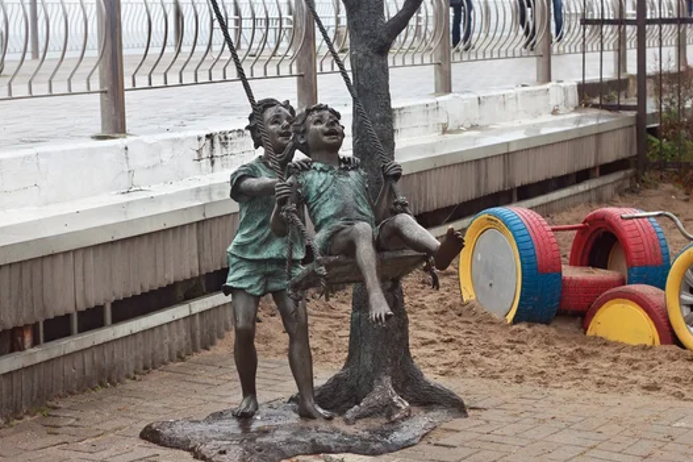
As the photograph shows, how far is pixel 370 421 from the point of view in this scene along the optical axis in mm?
6006

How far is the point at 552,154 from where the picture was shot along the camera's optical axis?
40.0 ft

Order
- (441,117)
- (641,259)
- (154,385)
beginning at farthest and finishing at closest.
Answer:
(441,117), (641,259), (154,385)

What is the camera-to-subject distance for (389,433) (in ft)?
19.2

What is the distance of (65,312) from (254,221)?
1202 millimetres

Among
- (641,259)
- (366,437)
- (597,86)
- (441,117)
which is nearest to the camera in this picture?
(366,437)

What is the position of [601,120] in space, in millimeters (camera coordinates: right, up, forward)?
(2563, 1110, 13250)

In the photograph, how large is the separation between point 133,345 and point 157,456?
5.18ft

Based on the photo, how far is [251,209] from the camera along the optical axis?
19.7 feet

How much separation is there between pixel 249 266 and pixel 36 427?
1300mm

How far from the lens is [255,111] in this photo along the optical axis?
19.7 ft

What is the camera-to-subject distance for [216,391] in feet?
22.6

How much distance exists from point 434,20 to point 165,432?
6.81m

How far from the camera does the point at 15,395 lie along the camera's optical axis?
635 cm

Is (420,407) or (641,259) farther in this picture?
(641,259)

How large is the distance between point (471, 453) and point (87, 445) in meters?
1.71

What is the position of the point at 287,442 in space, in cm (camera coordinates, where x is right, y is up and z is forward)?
(-25, -90, 564)

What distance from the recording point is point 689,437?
5877 millimetres

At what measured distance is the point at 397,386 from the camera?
249 inches

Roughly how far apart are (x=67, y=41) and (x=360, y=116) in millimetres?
2634

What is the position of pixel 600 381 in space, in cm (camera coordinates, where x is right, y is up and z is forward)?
(137, -81, 714)

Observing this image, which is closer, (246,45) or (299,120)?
(299,120)
